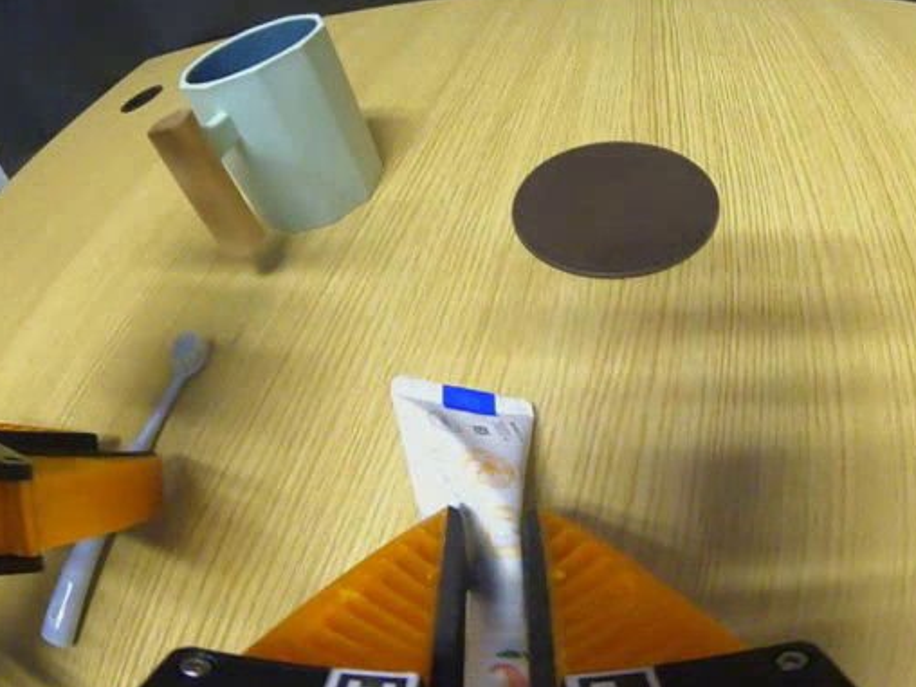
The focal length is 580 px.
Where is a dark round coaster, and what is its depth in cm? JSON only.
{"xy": [612, 206], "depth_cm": 24.5}
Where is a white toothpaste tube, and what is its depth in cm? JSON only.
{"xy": [475, 431], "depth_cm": 15.8}
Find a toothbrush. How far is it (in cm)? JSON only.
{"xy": [67, 606], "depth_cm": 14.2}
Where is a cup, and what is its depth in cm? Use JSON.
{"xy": [267, 146], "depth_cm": 24.4}
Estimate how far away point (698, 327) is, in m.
0.195
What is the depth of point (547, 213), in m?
0.250
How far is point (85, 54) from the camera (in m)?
0.603
